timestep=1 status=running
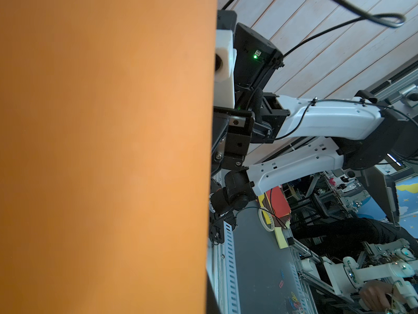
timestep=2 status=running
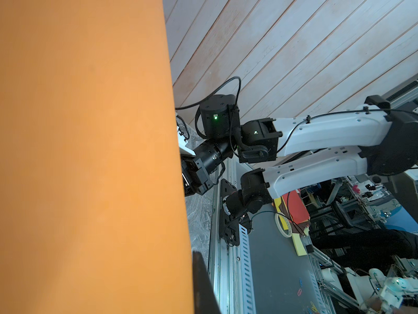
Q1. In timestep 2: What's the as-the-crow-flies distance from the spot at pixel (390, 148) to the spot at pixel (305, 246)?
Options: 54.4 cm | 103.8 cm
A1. 54.4 cm

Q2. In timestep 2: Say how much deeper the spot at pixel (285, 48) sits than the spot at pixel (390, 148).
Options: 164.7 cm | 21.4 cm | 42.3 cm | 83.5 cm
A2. 21.4 cm

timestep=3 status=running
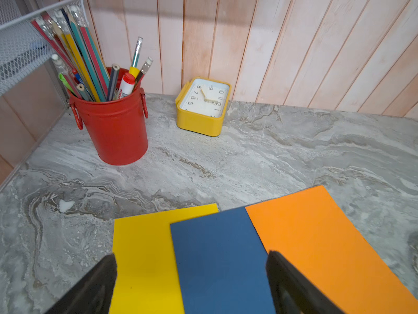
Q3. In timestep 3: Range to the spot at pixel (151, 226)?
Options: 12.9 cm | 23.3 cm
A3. 23.3 cm

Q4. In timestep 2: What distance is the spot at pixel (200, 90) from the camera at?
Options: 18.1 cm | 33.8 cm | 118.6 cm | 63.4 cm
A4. 63.4 cm

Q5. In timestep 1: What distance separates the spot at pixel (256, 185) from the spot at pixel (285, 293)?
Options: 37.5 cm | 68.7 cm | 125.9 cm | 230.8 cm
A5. 37.5 cm

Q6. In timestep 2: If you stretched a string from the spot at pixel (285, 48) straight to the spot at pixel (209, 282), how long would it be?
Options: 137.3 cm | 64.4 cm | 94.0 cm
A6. 64.4 cm

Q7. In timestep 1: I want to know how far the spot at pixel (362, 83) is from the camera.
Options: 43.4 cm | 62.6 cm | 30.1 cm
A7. 62.6 cm

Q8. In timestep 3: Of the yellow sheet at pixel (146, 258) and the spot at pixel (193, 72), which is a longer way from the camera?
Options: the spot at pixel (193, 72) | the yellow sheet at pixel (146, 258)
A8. the spot at pixel (193, 72)

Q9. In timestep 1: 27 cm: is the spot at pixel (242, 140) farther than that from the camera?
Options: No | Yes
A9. No

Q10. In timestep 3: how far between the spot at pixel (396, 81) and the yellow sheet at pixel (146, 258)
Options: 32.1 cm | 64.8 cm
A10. 64.8 cm

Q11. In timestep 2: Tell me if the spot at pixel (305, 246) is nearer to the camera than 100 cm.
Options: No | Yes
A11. Yes

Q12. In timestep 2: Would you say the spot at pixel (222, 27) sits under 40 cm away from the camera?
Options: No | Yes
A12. No

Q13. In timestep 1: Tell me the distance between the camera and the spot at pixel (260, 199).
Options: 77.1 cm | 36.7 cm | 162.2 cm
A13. 77.1 cm

